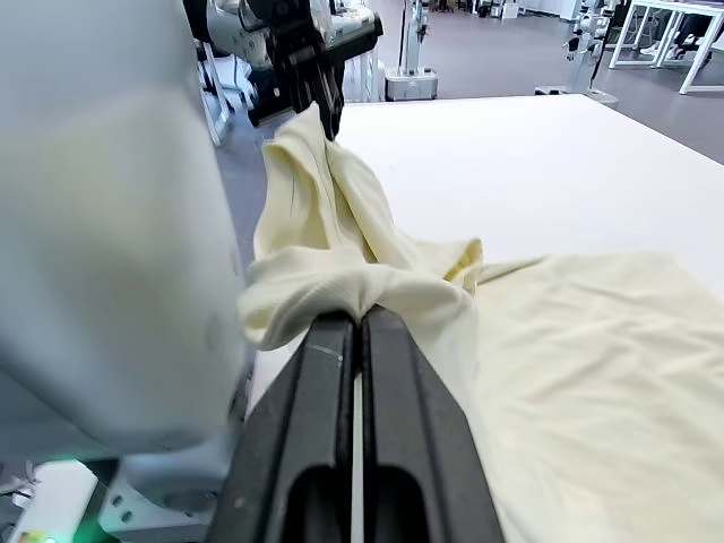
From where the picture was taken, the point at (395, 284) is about 10 cm away.
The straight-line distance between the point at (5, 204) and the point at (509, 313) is 32 cm.
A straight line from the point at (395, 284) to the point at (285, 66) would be 25 cm long.
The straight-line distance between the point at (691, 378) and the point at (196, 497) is 41 cm.
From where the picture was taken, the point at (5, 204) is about 10 cm away.
